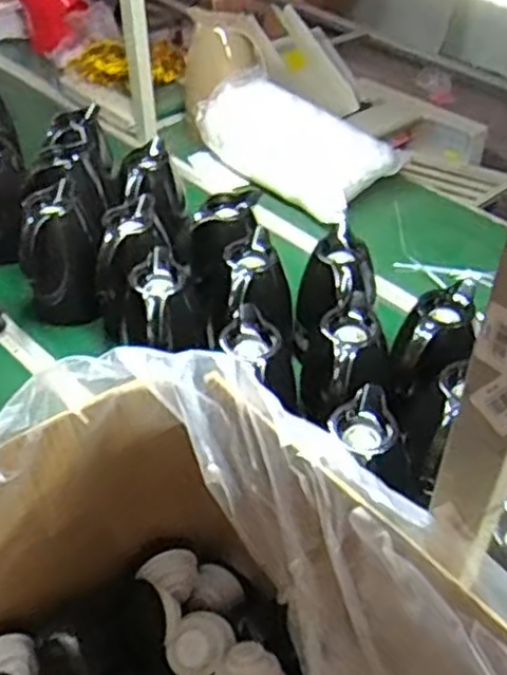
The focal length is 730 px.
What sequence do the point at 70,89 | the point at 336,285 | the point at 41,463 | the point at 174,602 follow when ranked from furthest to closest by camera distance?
the point at 70,89 > the point at 336,285 > the point at 174,602 > the point at 41,463

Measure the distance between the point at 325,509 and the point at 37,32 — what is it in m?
1.968

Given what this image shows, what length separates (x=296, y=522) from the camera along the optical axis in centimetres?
54.9

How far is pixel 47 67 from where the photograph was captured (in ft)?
6.914

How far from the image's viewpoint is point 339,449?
0.558 meters

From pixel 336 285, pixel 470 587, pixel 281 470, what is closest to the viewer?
pixel 470 587

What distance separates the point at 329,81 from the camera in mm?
2203

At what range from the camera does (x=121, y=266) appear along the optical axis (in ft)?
3.562

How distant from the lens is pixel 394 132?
2.333 metres

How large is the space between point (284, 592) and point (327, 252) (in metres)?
0.609

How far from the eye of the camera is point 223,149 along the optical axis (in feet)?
5.173

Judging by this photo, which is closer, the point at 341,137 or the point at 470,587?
the point at 470,587

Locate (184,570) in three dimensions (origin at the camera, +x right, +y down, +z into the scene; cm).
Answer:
(-7.4, 25.1, 77.5)

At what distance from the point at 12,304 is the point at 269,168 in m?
0.592

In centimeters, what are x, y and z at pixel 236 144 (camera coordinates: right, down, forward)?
(-3.5, -40.2, 155.5)

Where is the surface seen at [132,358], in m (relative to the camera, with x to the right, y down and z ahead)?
(-0.096, 0.017, 0.588)

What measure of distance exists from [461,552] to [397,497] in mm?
61

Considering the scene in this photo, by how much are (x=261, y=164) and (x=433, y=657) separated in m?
1.209

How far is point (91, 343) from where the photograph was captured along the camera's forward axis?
1211 mm

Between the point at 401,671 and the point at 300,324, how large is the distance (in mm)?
685

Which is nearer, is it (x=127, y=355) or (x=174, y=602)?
(x=127, y=355)

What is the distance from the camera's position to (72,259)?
1195mm

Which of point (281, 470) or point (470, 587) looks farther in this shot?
point (281, 470)
